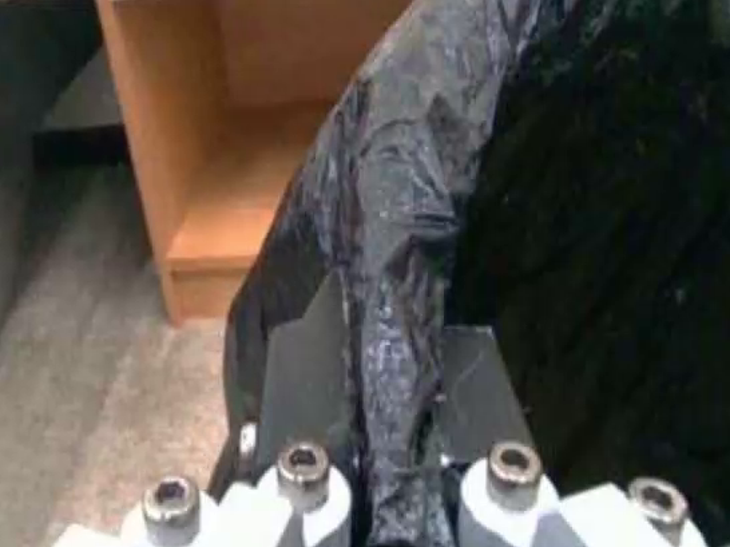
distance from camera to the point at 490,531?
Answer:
87 mm.
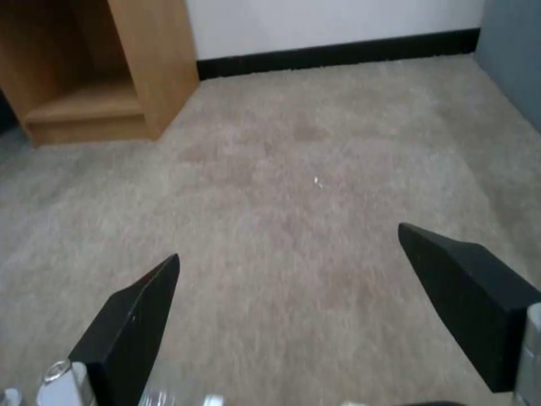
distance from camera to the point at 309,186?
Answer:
483 mm.
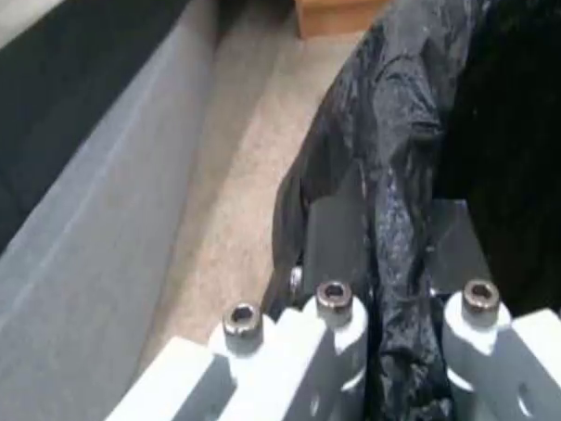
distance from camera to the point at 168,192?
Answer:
660 mm.
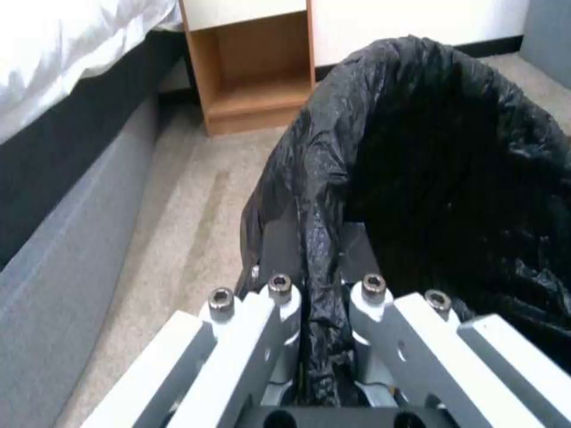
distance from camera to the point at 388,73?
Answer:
142 mm.
